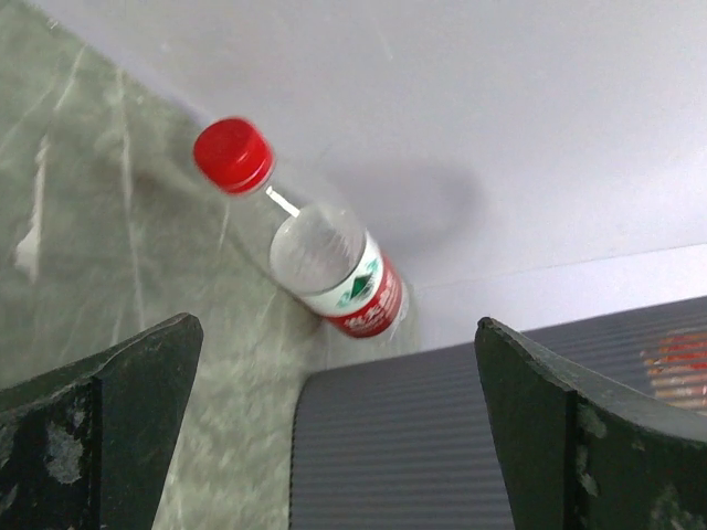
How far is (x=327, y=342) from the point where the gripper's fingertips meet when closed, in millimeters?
217

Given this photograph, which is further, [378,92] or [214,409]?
[378,92]

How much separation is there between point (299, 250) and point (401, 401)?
10.4 cm

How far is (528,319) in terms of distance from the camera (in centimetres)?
71.3

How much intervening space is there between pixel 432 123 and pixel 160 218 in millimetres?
176

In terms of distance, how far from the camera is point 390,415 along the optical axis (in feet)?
0.882

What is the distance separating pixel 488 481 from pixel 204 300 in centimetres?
16.4

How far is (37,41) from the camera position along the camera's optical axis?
164 millimetres

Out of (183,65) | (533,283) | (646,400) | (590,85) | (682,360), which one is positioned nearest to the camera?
(646,400)

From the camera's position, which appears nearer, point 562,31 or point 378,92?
point 562,31

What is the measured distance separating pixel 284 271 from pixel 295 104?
0.094 m

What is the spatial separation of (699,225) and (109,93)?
2.136 feet

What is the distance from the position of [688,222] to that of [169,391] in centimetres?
63.2

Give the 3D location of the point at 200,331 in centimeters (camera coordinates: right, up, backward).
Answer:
(-4.9, -2.1, -15.2)

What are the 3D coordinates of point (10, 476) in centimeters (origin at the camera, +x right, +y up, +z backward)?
(-4.9, -3.1, -6.8)

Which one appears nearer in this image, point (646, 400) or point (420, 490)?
point (646, 400)

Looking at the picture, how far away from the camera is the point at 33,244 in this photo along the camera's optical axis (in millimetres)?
150

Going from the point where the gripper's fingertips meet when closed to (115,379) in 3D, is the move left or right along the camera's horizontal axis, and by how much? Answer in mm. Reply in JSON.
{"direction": "left", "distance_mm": 44}

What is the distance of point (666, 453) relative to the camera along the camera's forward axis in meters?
0.057

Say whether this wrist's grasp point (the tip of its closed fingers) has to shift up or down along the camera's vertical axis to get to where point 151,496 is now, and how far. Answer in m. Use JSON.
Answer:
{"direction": "down", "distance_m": 0.038}

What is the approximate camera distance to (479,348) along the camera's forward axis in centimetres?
14.3

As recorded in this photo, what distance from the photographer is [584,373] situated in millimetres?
96

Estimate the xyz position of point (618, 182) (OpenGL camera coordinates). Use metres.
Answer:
(0.241, 0.075, -0.430)

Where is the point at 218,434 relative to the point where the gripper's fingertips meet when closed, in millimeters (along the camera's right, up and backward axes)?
(-57, -60, -71)

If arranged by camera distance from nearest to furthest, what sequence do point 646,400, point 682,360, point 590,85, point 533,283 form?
point 646,400, point 682,360, point 590,85, point 533,283

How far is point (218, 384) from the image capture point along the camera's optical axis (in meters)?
0.227

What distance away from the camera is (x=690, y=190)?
465 mm
